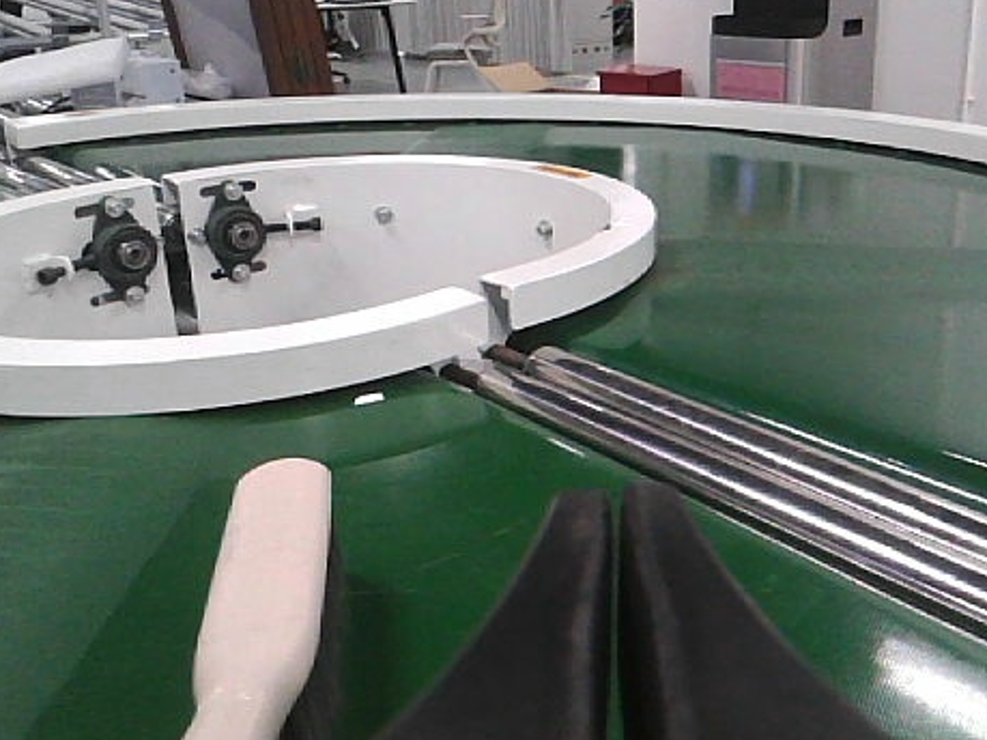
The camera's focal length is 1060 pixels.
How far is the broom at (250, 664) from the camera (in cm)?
33.5
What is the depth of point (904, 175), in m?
1.223
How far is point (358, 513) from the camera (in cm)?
51.1
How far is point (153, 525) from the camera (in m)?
0.502
